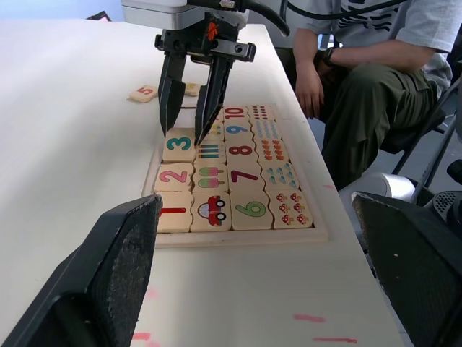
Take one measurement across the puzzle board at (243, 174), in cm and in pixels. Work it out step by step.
True size ≈ 13.4 cm
Opposite edges: (146, 179), (302, 172)
Size in the image = √((302 − 146)² + (179 − 172)²) = 156 px
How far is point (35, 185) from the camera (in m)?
0.230
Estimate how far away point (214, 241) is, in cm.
19.1
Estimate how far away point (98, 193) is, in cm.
22.5
